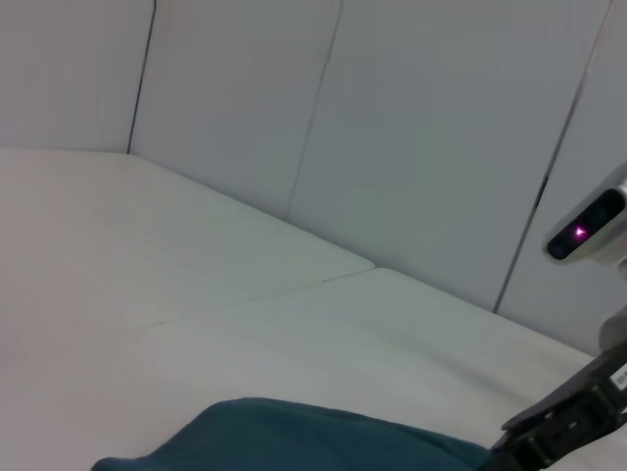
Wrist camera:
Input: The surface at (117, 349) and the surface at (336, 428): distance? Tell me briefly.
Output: Just about 186 mm.
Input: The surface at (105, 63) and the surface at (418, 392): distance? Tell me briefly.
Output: Just about 866 mm.
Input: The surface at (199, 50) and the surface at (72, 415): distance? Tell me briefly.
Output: Just about 869 mm.
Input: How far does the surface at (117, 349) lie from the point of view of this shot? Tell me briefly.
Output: It's roughly 485 mm from the lens.
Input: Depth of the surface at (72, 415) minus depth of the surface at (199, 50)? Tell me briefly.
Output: Estimated -731 mm.
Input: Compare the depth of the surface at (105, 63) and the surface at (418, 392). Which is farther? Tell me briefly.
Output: The farther one is the surface at (105, 63).
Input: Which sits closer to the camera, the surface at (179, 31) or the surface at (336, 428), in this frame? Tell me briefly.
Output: Looks like the surface at (336, 428).
